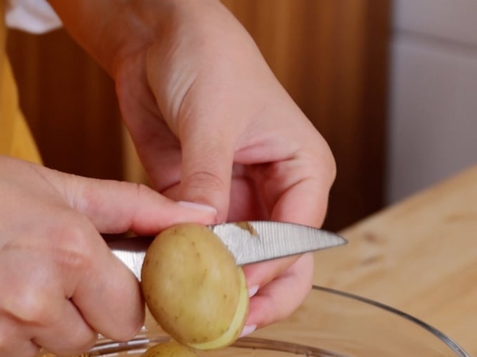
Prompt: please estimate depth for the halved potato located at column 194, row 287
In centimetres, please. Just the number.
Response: 49.8

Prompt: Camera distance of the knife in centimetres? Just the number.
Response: 52.6

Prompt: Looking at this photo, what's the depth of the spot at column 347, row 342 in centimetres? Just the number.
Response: 60.5

